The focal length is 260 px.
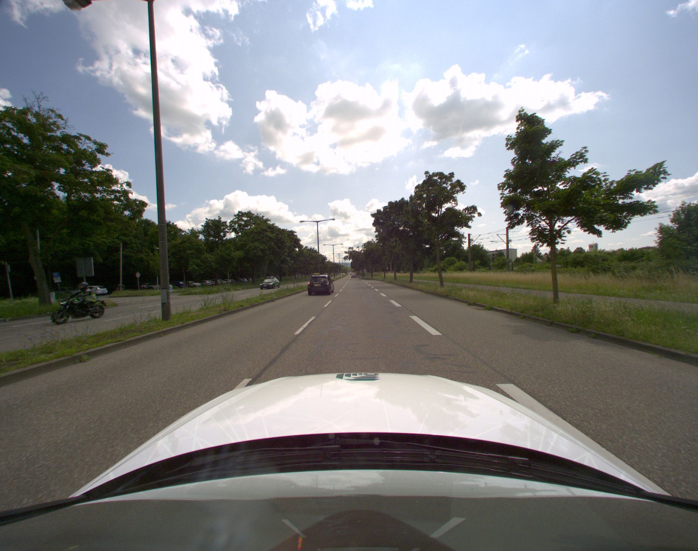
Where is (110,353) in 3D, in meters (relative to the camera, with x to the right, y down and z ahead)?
(-4.93, 1.60, 5.29)

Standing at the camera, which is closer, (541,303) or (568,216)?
(568,216)

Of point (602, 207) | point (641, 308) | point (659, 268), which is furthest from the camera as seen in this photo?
point (659, 268)

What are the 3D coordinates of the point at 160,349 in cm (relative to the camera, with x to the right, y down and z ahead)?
(-410, 158, 555)

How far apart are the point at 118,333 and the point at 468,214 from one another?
71.3 feet

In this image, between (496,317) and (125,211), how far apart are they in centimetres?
2325

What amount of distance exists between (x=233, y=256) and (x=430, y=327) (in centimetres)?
3602

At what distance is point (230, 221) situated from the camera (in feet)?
156

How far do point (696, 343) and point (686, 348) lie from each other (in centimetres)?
24

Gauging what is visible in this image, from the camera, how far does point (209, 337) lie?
6.69 metres

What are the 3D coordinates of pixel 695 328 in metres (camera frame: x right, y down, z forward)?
(6.75, 1.05, 5.16)

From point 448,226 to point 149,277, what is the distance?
201ft

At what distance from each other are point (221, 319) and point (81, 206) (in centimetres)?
1462

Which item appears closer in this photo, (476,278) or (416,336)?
(416,336)

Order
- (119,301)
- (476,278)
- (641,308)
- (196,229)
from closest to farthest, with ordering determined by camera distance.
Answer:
(641,308) < (119,301) < (476,278) < (196,229)

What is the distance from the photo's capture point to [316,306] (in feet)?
42.2

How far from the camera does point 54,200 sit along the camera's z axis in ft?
48.8

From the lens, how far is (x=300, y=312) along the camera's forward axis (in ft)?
35.2

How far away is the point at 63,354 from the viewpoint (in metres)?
4.67

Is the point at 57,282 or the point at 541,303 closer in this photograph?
the point at 541,303

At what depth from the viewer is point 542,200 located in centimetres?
912

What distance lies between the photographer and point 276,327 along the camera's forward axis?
770 centimetres

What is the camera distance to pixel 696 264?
15.7 metres
